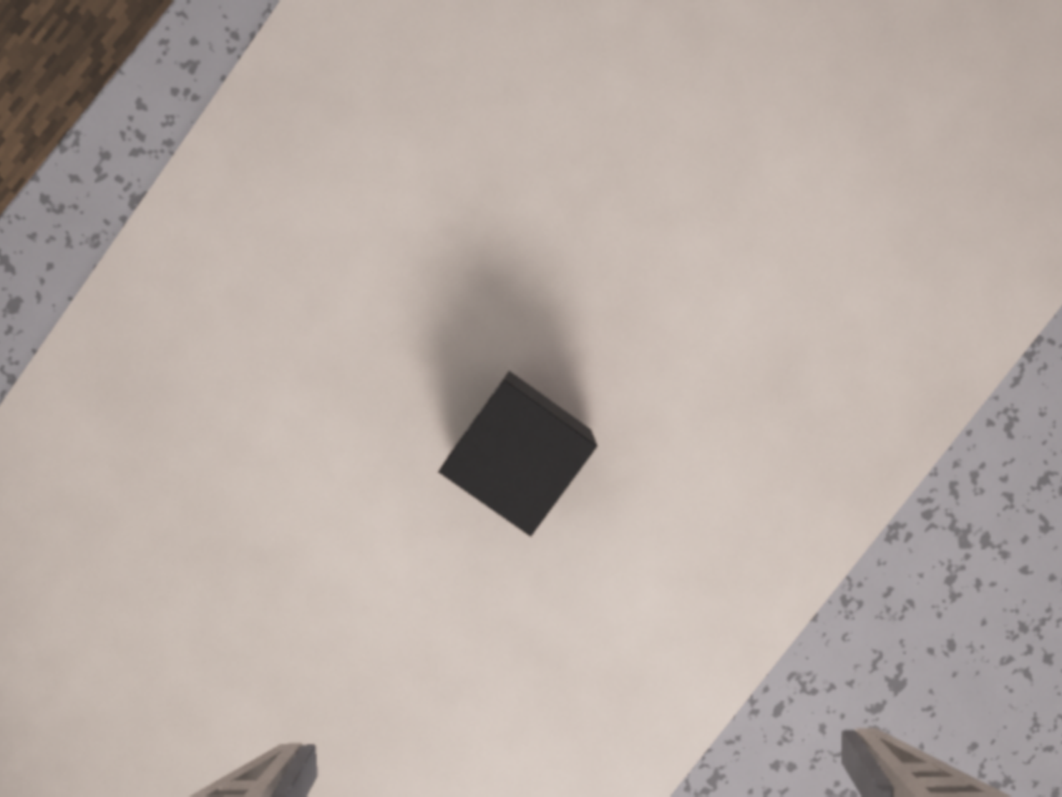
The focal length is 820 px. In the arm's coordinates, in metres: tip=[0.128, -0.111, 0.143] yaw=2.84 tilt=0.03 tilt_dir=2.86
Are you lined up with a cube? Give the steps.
Cube: pixel (520, 454)
Where the gripper would land: (558, 492)
Offset right in the picture ≈ -0.013 m
Offset up in the picture ≈ 0.014 m
Picture right, in the arm's axes = (cos(yaw), sin(yaw)) = (cos(2.84), sin(2.84)) = (-0.955, 0.297)
Picture up, in the arm's axes = (-sin(yaw), cos(yaw)) = (-0.297, -0.955)
Move = offset right × picture right + offset up × picture up = -0.013 × (-0.955, 0.297) + 0.014 × (-0.297, -0.955) = (0.008, -0.017) m
Goal = tip + move = (0.128, -0.111) + (0.008, -0.017) = (0.136, -0.128) m
Distance to move = √(0.008² + (-0.017)²) = 0.019 m
Lined up (within 0.02 m)? 0.019 < 0.02, so yes
